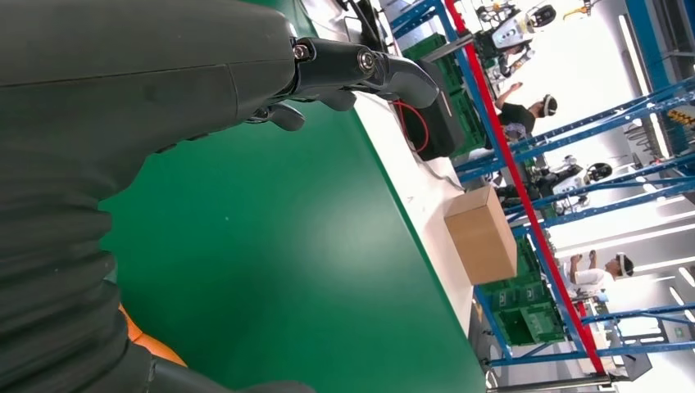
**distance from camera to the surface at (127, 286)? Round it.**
24 cm.

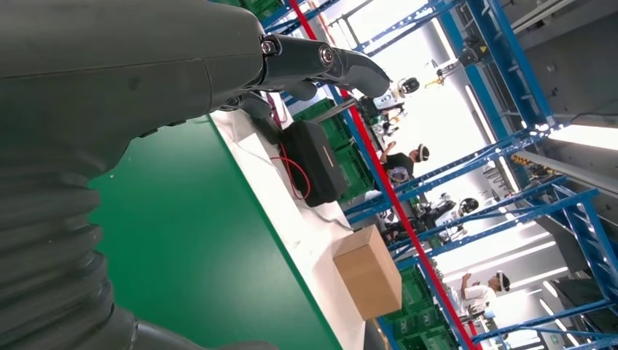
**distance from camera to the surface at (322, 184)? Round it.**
86 cm.

